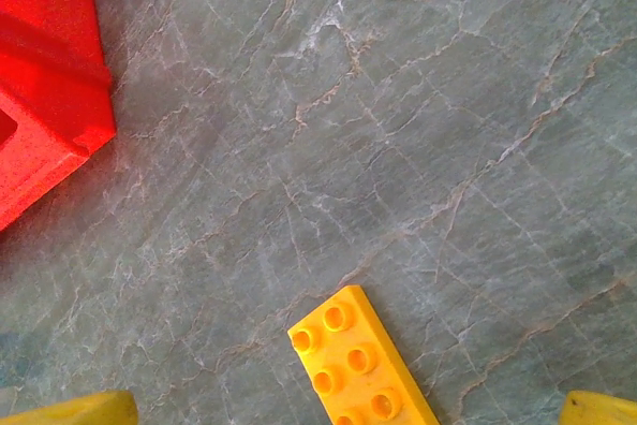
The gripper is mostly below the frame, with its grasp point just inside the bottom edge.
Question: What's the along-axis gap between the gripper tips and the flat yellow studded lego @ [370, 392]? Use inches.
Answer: 1.4

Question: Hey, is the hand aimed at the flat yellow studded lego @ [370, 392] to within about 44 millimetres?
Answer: Yes.

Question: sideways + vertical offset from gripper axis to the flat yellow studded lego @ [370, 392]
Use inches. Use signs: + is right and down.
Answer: 0.3, 1.1

